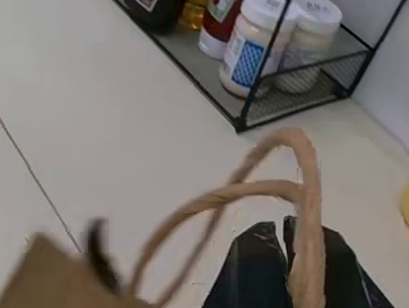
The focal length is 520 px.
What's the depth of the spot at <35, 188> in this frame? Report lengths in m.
0.409 metres.
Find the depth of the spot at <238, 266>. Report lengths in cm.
7.5 centimetres.
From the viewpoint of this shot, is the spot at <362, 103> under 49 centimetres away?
No.
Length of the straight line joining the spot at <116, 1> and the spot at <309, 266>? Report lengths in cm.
63.1 centimetres.
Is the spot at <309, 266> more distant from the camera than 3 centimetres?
Yes.
